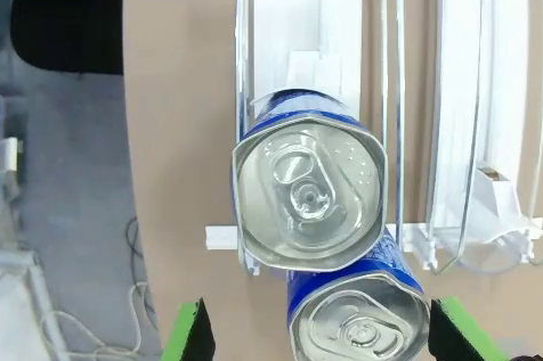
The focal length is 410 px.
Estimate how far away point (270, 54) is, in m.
0.242
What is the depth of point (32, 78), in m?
1.078
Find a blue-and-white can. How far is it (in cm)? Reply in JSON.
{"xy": [359, 317], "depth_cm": 13.9}
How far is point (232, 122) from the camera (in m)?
0.258
